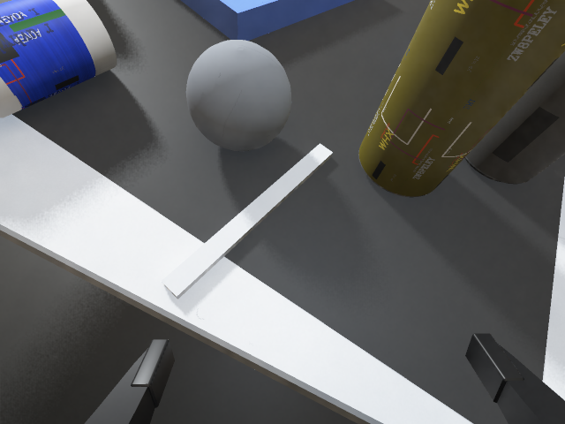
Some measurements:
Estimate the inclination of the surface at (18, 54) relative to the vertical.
32 degrees
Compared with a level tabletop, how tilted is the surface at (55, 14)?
31 degrees
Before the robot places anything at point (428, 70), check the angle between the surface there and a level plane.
90 degrees
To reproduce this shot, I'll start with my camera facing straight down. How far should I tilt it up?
32 degrees
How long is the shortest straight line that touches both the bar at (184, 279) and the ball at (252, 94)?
0.02 meters
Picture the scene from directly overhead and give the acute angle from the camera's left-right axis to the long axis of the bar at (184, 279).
50 degrees
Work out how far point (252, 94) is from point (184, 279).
0.09 meters
